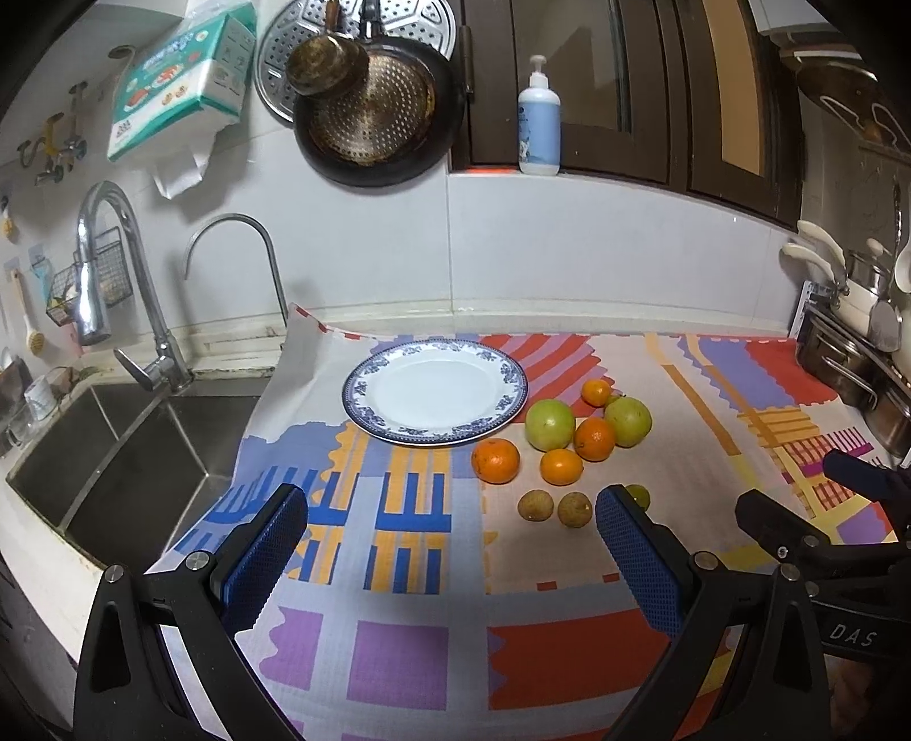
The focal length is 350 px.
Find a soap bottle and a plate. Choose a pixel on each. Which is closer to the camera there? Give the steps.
Soap bottle: at (539, 104), depth ~ 34.3 cm
Plate: at (425, 392), depth ~ 41.7 cm
Compare the depths: 34.3 < 41.7
Answer: soap bottle
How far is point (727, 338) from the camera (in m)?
0.493
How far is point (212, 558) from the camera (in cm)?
6.1
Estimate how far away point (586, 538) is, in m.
0.244
